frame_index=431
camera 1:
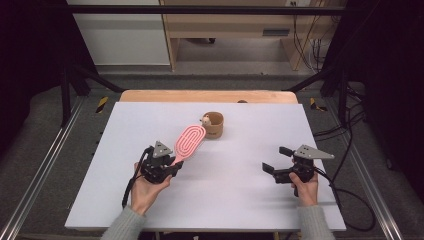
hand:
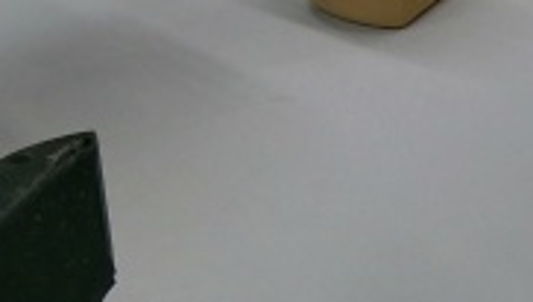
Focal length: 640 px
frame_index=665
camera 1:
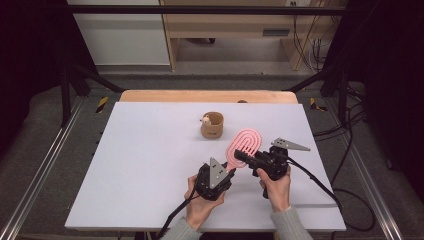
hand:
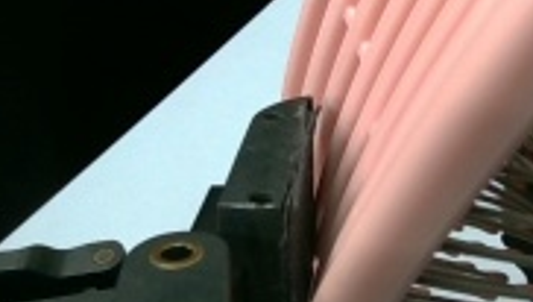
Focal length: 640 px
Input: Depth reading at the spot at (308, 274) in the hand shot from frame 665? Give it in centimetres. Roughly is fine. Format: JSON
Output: {"answer_cm": 9}
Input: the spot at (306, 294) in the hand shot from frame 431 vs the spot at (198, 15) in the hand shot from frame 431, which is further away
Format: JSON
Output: {"answer": "spot at (198, 15) in the hand shot from frame 431"}
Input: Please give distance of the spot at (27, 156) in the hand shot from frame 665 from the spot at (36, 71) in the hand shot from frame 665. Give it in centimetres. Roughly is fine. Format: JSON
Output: {"answer_cm": 16}
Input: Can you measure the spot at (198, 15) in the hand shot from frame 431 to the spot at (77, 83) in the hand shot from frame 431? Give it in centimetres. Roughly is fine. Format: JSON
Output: {"answer_cm": 8}
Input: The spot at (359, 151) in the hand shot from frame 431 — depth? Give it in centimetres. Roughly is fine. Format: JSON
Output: {"answer_cm": 25}
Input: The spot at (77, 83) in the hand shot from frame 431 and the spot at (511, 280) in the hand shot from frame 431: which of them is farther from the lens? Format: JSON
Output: {"answer": "spot at (77, 83) in the hand shot from frame 431"}
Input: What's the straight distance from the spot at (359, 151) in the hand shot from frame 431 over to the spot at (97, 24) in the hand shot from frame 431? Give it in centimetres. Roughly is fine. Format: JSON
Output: {"answer_cm": 21}
